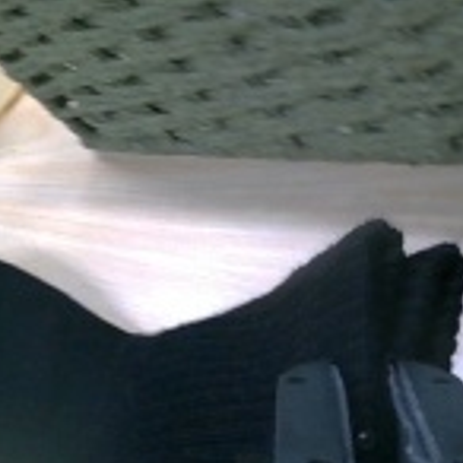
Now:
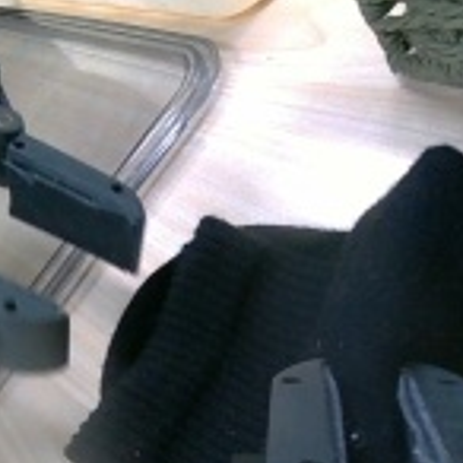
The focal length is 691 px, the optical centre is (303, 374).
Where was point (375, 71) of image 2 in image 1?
[78, 149]
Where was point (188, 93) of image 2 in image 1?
out of view
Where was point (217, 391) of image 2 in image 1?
out of view
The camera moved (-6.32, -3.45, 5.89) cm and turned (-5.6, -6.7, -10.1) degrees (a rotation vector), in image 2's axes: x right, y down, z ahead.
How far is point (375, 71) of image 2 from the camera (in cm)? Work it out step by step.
In image 1: (78, 149)
Lens distortion: small
With the camera's turn undone = (78, 149) rotated by (5.6, 6.7, 10.1) degrees = (206, 49)
Shift in x = 206 - 375 = -169 px
Pixels from centre = 206 - 303 = -97 px
Depth = (focal length * move right - pixels from centre * move ahead) / shift = (691 * (-6.32) - (-97) * 5.89) / (-169) = (-4367.12 - (-571.33)) / (-169) = -3795.79 / (-169) = 22.5 cm
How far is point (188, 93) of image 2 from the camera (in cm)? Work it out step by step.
In image 1: out of view, so can't triangulate
Depth by eye: about 27.1 cm
